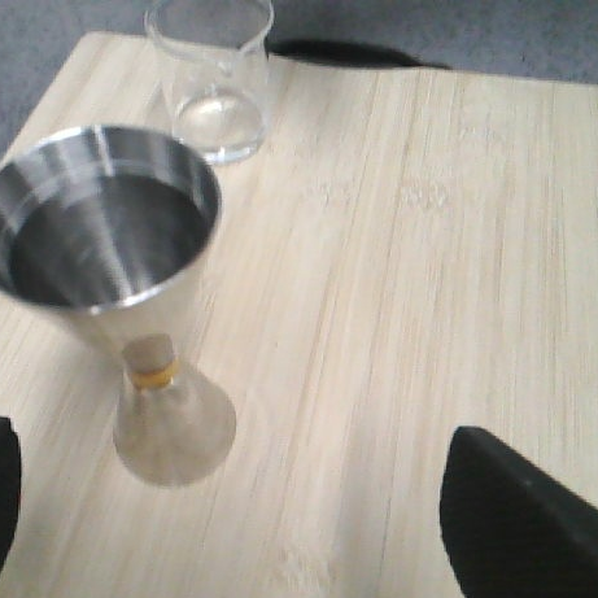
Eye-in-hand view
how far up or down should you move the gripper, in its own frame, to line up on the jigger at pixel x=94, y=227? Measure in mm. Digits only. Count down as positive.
-35
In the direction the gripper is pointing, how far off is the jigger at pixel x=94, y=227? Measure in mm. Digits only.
38
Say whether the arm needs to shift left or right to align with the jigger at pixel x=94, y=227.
left
